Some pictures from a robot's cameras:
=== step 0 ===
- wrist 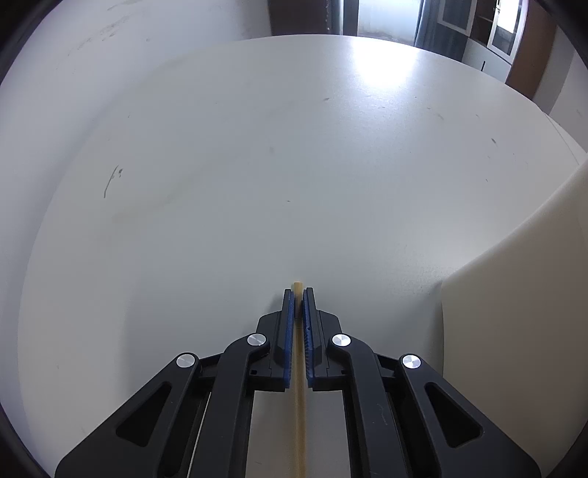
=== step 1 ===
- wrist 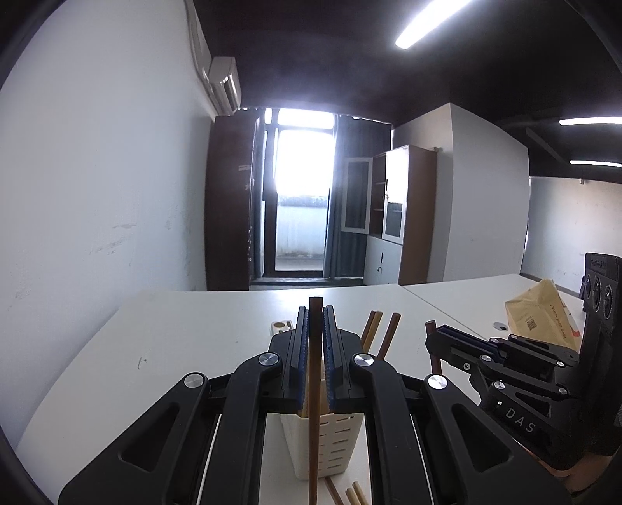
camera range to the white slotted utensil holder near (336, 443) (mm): 210
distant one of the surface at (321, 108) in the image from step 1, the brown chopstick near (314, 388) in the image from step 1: surface at (321, 108) in the image from step 1
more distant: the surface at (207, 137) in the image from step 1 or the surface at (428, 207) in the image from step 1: surface at (428, 207) in the image from step 1
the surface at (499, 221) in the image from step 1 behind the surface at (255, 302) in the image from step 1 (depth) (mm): 1419
